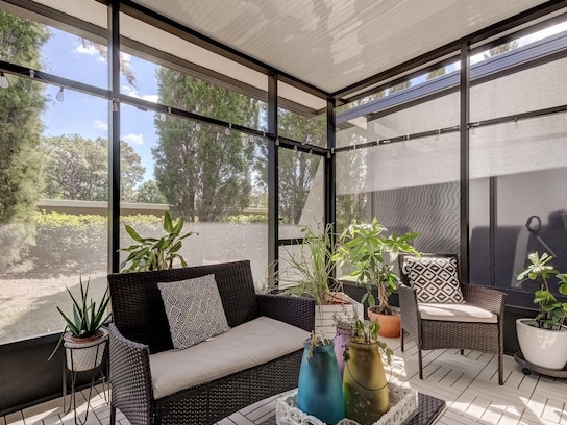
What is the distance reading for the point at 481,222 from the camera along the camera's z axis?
130 inches

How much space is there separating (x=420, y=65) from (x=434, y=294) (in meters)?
2.51

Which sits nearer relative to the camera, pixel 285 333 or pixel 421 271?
pixel 285 333

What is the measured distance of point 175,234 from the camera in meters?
2.47

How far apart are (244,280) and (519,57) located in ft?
10.8

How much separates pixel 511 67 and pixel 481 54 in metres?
0.31

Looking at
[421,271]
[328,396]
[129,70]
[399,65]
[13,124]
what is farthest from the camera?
[399,65]

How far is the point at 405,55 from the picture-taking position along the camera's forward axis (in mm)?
3554

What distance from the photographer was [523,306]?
3.06 metres

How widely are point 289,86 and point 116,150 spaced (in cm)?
237

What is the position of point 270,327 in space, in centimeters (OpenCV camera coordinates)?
(-10, 81, 223)

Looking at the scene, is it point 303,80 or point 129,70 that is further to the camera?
point 303,80

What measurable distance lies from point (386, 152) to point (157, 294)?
314 centimetres

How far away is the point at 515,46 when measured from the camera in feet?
10.3

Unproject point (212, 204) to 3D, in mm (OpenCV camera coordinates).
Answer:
(-733, -80, 3152)

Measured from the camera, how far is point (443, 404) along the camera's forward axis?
1.50 meters

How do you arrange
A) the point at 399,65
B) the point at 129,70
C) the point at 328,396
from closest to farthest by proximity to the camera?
1. the point at 328,396
2. the point at 129,70
3. the point at 399,65

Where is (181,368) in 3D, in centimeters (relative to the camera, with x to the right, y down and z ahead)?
(-53, 81, 160)

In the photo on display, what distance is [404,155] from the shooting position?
3836 millimetres

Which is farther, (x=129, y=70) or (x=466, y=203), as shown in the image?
(x=466, y=203)

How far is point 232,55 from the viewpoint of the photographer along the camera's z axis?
130 inches

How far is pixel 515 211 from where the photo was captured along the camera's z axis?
313cm

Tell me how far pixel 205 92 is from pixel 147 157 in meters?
0.96
